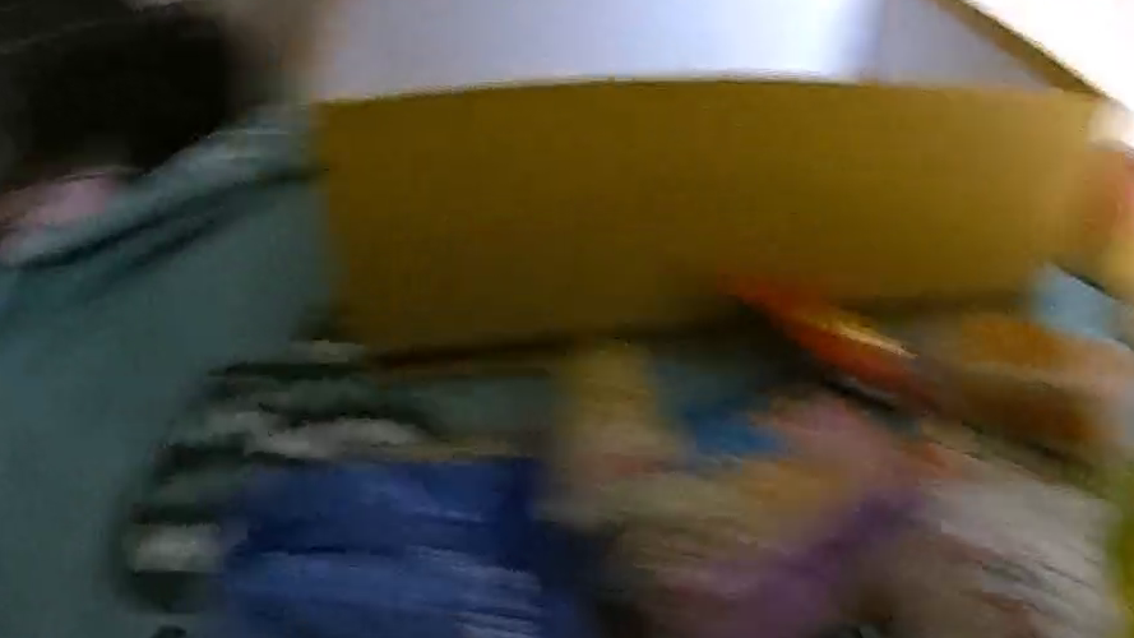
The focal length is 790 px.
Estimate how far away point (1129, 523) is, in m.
0.204
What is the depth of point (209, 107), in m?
0.413
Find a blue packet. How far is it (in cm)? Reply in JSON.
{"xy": [387, 585], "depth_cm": 17.3}
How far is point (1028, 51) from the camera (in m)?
0.285
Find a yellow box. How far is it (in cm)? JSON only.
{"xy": [693, 202], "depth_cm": 26.1}
